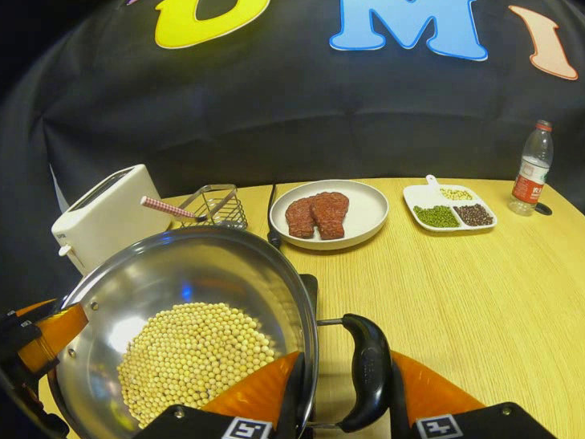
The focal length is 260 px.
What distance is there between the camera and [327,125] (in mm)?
529

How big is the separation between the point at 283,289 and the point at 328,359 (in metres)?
0.133

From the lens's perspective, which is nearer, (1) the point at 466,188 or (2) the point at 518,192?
(2) the point at 518,192

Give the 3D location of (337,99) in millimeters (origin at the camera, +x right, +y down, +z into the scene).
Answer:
(82, -292, 488)

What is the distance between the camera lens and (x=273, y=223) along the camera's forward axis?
16.52 inches

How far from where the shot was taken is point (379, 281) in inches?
12.29

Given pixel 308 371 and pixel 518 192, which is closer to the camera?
pixel 308 371

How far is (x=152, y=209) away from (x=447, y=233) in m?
0.552

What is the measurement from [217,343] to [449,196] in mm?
478

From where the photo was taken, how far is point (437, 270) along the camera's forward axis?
0.998 feet

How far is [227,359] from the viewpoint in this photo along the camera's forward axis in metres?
0.172

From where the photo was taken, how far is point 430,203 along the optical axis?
42.7cm

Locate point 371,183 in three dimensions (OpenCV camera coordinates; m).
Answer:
(0.175, -0.096, 0.560)

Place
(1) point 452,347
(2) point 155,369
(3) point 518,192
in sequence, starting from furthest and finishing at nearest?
(3) point 518,192 > (1) point 452,347 > (2) point 155,369

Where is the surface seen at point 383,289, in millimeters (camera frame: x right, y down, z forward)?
(114, 99, 298)

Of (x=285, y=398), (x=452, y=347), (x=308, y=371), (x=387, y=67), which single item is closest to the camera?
(x=285, y=398)

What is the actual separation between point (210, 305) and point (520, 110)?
2.398ft

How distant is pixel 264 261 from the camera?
18.7 centimetres

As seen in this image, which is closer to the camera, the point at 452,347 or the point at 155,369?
the point at 155,369

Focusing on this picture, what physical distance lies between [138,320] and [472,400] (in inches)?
11.40

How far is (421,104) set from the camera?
0.453 meters

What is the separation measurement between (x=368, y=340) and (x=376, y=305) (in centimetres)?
19.0

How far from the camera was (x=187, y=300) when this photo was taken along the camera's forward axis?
23.5 centimetres
